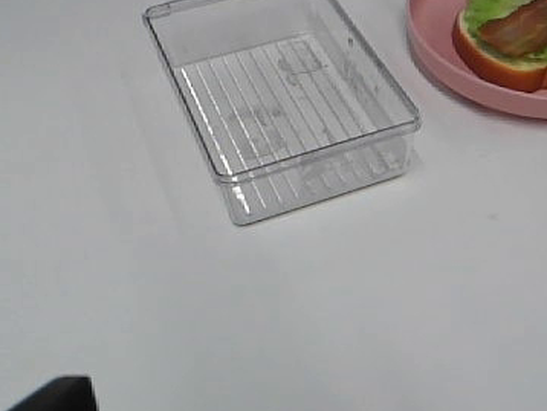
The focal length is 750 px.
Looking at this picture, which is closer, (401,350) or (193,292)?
(401,350)

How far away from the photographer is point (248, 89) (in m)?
0.57

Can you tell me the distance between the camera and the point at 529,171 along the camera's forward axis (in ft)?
1.61

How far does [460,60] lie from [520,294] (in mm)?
213

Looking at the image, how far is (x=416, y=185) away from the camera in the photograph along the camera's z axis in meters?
0.49

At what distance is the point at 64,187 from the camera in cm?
51.3

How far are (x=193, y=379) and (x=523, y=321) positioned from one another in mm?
185

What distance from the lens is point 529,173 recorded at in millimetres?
489

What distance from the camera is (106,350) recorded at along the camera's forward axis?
0.42 m

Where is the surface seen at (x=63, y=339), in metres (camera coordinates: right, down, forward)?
(-0.115, 0.075, 0.432)

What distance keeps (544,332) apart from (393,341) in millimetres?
85

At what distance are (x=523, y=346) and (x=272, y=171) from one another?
0.578 ft

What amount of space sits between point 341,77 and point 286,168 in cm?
14.2

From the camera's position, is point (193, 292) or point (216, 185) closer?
point (193, 292)

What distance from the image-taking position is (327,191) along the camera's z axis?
1.590 ft

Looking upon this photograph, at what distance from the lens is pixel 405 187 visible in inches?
19.29

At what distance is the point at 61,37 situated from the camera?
0.63 m

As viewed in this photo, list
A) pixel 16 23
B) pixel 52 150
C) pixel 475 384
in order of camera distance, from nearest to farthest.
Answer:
pixel 475 384
pixel 52 150
pixel 16 23

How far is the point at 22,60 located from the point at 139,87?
10.0cm

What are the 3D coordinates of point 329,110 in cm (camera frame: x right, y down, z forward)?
(4.0, -6.9, 54.5)

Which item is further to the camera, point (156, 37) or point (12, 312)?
point (156, 37)

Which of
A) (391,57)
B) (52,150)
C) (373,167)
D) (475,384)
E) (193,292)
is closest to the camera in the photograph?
(475,384)

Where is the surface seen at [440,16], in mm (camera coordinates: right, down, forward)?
(134, -152, 599)
